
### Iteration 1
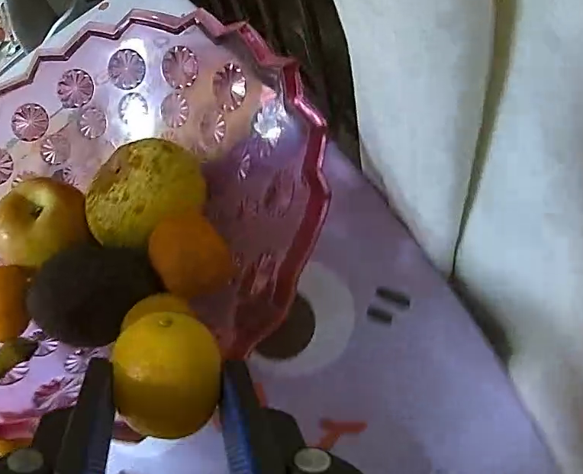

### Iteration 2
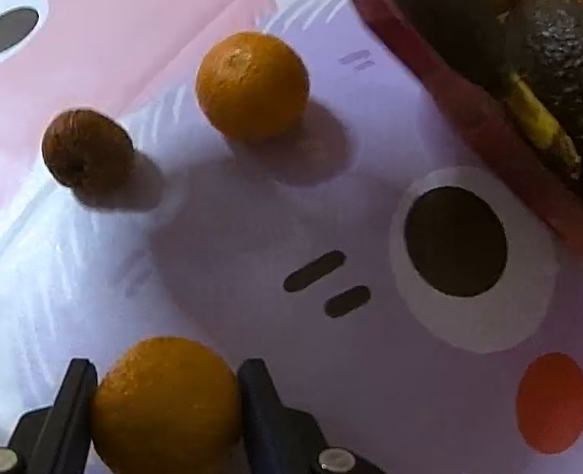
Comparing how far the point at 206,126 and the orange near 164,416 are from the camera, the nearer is the orange near 164,416.
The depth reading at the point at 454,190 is 17cm.
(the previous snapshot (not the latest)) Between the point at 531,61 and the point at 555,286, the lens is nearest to the point at 531,61.
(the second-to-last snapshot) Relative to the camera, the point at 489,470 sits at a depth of 21cm.
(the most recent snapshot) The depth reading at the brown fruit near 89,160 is 14cm.
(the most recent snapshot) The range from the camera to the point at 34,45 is 20cm.
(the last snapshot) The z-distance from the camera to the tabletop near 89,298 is 15cm.
